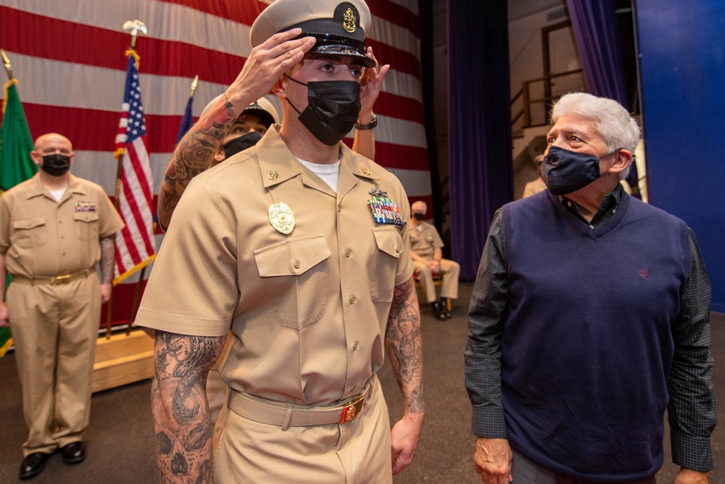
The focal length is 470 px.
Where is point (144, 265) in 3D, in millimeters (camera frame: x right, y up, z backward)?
(-1634, -179, -3514)

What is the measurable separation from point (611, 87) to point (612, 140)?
4778 millimetres

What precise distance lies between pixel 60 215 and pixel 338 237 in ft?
7.38

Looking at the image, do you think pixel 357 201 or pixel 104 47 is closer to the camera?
pixel 357 201

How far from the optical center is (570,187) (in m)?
1.14

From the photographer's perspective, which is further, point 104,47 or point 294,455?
point 104,47

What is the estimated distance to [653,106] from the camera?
4.77 metres

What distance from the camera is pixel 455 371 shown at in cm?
347

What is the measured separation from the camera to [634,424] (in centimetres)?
108

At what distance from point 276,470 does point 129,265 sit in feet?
9.95

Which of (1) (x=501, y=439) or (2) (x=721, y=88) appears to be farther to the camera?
(2) (x=721, y=88)

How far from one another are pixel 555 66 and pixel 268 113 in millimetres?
8971

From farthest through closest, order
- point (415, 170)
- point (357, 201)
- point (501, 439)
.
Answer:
point (415, 170), point (501, 439), point (357, 201)

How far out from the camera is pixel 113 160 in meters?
4.63

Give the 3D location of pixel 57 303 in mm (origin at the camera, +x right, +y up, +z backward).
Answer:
(-1599, -323, -2458)

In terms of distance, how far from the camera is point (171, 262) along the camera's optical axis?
0.81m

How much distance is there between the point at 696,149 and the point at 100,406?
18.1ft

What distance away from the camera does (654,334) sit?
106 centimetres

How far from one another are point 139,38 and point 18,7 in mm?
986

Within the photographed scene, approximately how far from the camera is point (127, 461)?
238cm

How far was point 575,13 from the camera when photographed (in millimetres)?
5234

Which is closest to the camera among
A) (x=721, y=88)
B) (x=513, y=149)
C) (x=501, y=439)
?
(x=501, y=439)

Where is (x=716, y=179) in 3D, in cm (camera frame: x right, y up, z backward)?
(336, 59, -439)
